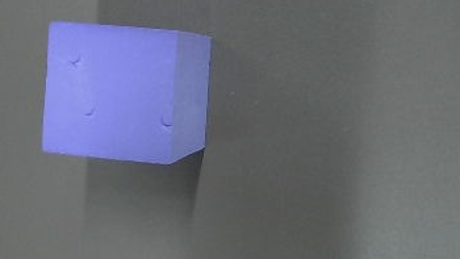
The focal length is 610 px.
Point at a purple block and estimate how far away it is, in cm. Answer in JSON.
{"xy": [125, 86], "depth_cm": 27.2}
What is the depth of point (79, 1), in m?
0.337
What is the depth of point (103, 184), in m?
0.339
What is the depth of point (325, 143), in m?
0.321
